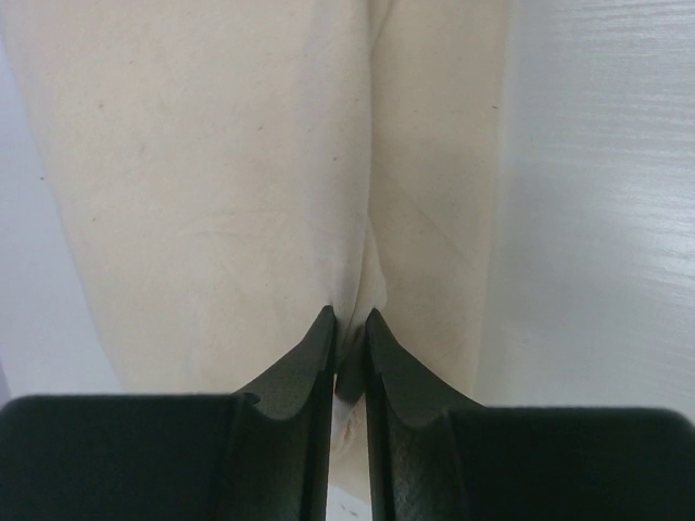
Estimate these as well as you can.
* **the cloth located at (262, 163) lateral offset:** Left by 0.047 meters.
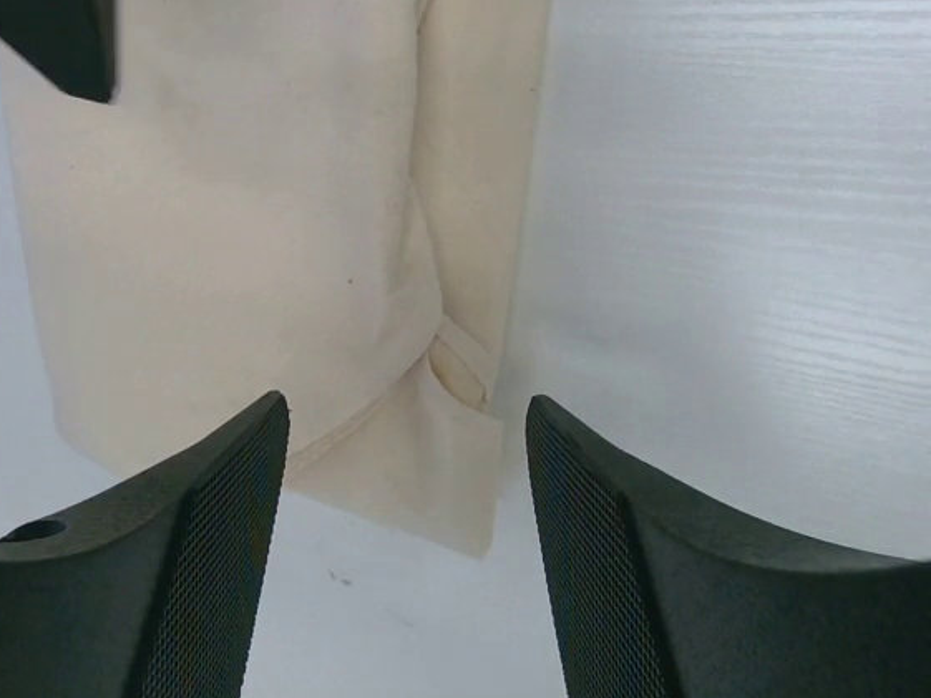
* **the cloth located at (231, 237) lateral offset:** Left by 0.067 meters.
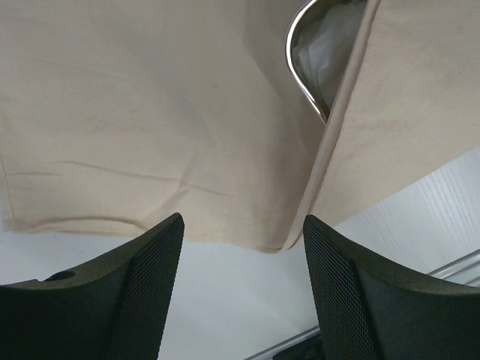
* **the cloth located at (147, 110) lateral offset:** Left by 0.081 meters.
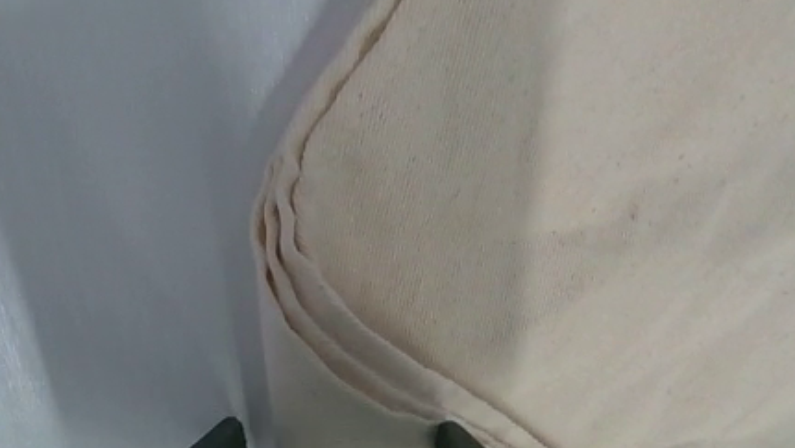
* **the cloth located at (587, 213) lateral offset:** Right by 0.049 meters.
